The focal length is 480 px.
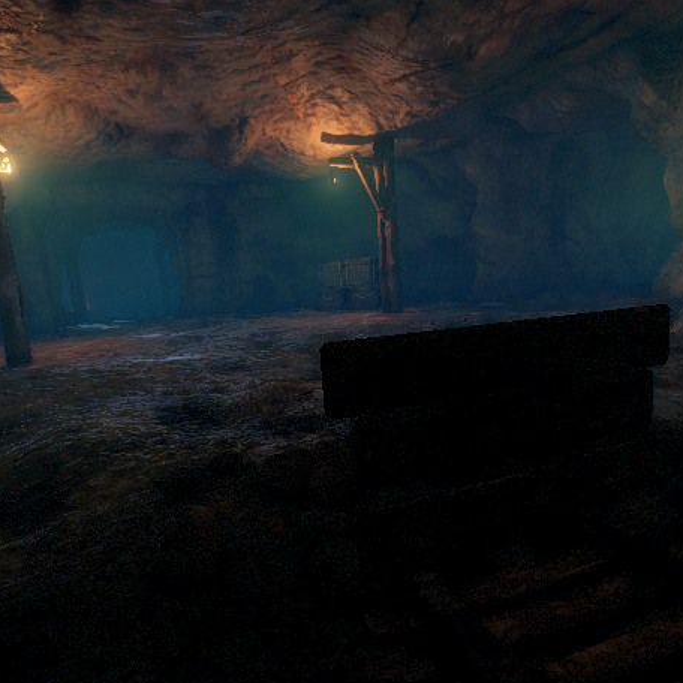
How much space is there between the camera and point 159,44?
834 cm

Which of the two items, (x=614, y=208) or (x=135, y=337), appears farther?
(x=614, y=208)

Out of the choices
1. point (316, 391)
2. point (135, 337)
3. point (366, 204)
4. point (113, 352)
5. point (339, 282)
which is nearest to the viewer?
point (316, 391)

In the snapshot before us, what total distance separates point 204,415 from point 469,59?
7.36 m

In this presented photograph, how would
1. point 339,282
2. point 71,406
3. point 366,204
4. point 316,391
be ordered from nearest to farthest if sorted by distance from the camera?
point 316,391
point 71,406
point 339,282
point 366,204

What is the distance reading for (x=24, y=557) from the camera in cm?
170

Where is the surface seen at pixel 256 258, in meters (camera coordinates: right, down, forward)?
(-3.61, -3.49, 20.33)

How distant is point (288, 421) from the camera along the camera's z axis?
314 cm

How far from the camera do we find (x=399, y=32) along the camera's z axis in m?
7.70

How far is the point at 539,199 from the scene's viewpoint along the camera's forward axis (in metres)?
15.8

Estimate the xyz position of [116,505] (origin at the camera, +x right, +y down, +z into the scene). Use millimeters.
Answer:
(-967, 703, 2008)

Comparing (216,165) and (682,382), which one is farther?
(216,165)

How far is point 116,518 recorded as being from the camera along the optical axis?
192 cm

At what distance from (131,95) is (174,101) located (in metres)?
0.93

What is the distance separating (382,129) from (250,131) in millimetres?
3313

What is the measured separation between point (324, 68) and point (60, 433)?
947 cm

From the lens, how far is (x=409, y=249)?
1918cm

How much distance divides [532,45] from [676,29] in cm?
292

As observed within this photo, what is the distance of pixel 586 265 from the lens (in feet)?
52.7

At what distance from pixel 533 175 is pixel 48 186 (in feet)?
54.0

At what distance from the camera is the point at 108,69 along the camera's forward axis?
30.3 feet

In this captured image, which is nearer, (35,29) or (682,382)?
(682,382)

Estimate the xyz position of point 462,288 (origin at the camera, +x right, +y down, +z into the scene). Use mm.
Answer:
(4459, -1960, 18018)
